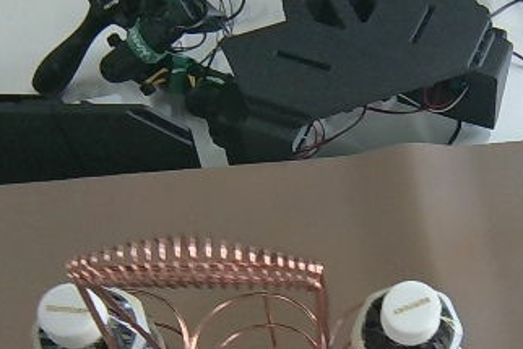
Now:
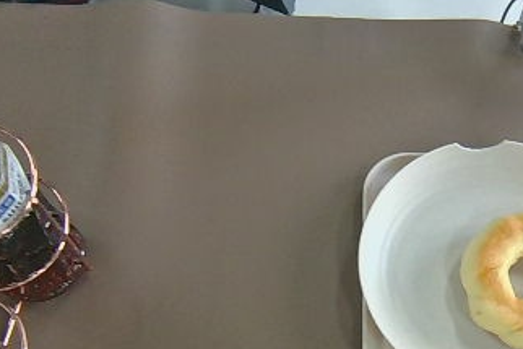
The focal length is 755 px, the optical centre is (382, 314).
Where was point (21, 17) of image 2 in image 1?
[306, 173]
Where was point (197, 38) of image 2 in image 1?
[465, 171]
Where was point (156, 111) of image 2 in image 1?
[451, 244]
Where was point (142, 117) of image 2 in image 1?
[440, 252]
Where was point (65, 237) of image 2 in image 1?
out of view
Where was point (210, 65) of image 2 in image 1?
[484, 195]
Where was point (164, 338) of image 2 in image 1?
out of view
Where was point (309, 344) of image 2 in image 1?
out of view
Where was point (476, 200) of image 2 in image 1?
out of view
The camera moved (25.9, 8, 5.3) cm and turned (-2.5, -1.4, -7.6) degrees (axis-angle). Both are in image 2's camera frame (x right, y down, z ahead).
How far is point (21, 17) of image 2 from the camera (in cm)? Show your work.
Match in image 1: (306, 173)
Lens distortion: small
Without the rotation = (306, 173) rotated by (2.5, 1.4, 7.6) degrees = (346, 131)
Parallax in x = 346 − 21 = 325 px
Pixels from centre = 346 − 382 = -36 px
Depth = (focal length × move right − pixels from centre × move ahead) ÷ parallax = (755 × 25.9 − (-36) × 5.3) ÷ 325 = (19554.5 − (-190.8)) ÷ 325 = 19745.3 ÷ 325 = 60.8 cm
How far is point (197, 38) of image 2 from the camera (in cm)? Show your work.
Match in image 1: (465, 171)
Lens distortion: small
Without the rotation = (465, 171) rotated by (2.5, 1.4, 7.6) degrees = (505, 150)
Parallax in x = 505 − 197 = 308 px
Pixels from centre = 505 − 382 = 123 px
Depth = (focal length × move right − pixels from centre × move ahead) ÷ parallax = (755 × 25.9 − 123 × 5.3) ÷ 308 = (19554.5 − 651.9) ÷ 308 = 18902.6 ÷ 308 = 61.4 cm
